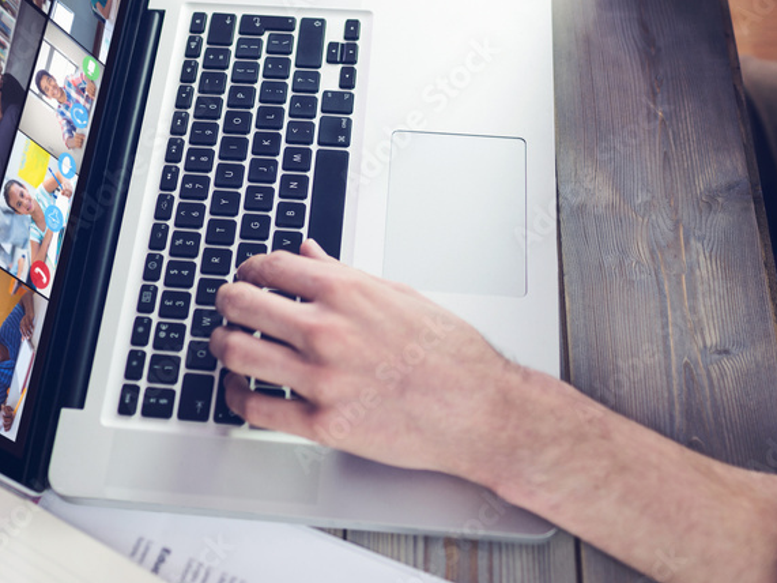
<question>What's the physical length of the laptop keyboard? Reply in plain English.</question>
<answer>close to 283 millimeters</answer>
